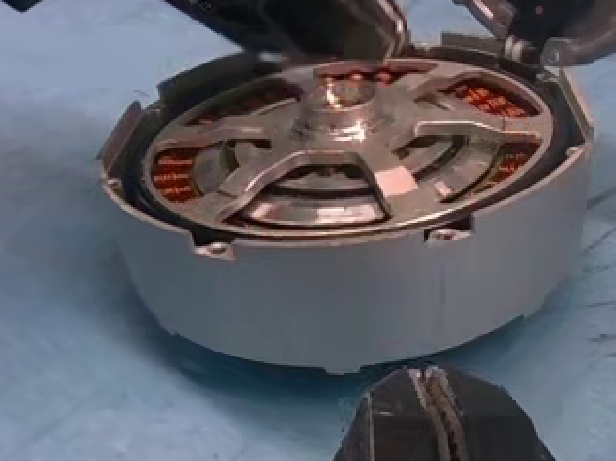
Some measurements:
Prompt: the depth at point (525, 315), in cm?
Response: Roughly 14.3 cm

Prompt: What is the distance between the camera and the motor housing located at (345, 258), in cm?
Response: Roughly 12.8 cm

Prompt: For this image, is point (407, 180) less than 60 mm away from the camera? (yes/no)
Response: No

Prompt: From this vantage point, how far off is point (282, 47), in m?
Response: Roughly 0.165 m

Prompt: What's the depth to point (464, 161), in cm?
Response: Roughly 14.6 cm

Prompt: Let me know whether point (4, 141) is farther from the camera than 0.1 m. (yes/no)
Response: Yes

